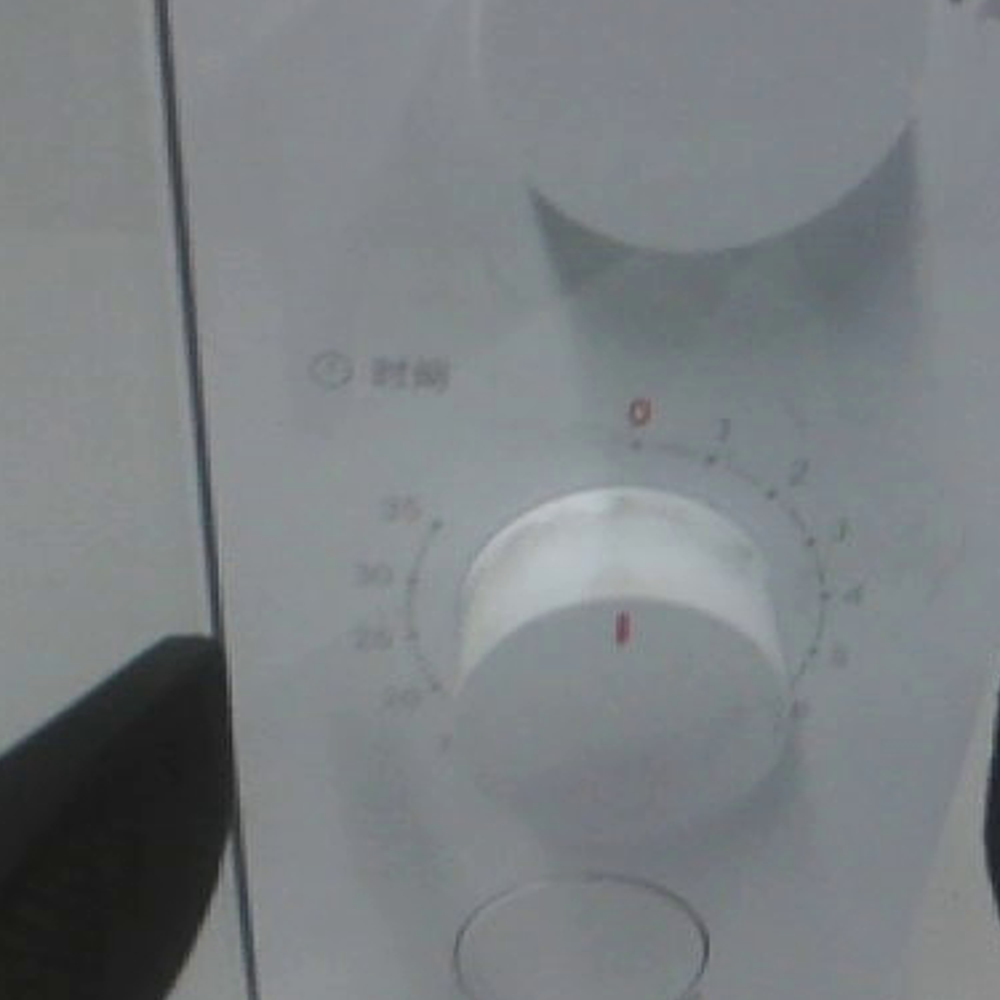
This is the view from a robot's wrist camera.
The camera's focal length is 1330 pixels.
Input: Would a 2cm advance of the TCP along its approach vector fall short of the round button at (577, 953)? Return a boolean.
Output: true
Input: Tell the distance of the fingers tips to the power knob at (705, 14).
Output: 6cm
